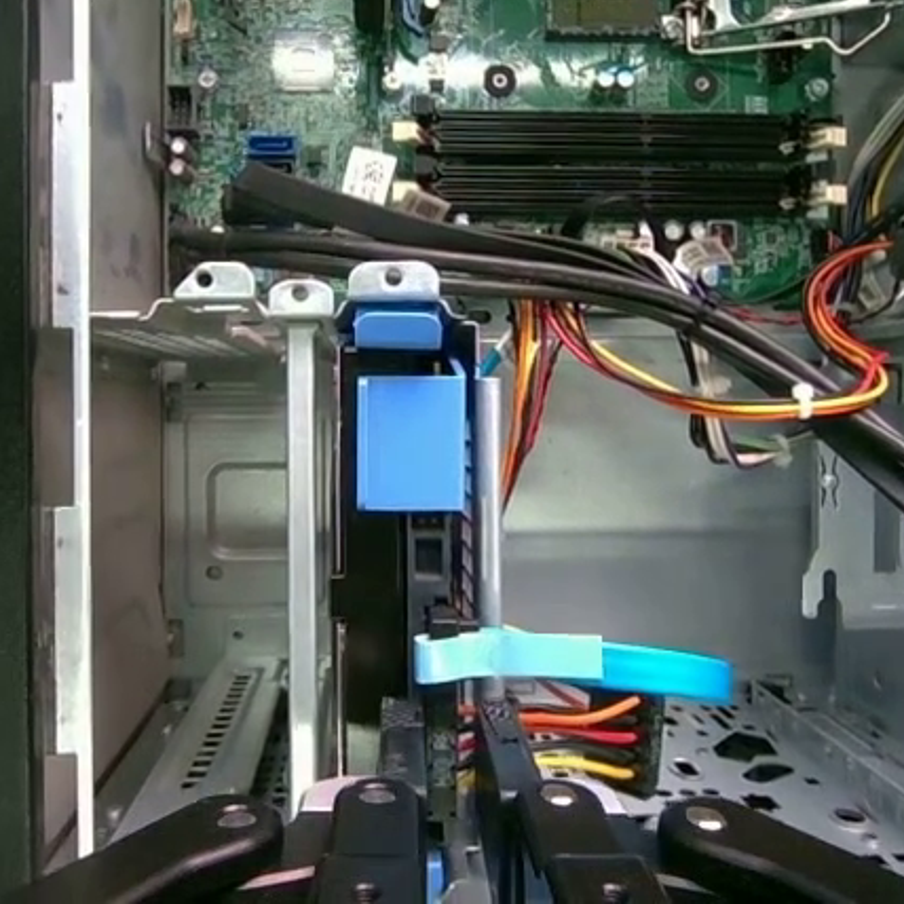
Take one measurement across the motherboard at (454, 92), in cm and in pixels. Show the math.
Actual size: about 24.2 cm
Opposite edges: (168, 89), (831, 96)
Size in pixels = sqrt((831 - 168)^2 + (96 - 89)^2) = 663 px
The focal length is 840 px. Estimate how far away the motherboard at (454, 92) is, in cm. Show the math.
Depth = focal length * actual size / size in pixels = 840 * 24.2 / 663 = 30.7 cm
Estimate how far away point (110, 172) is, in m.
0.236
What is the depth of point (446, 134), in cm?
29.3
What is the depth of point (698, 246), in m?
0.295
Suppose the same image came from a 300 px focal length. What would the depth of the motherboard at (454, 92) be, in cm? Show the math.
Depth = focal length * actual size / size in pixels = 300 * 24.2 / 663 = 11.0 cm
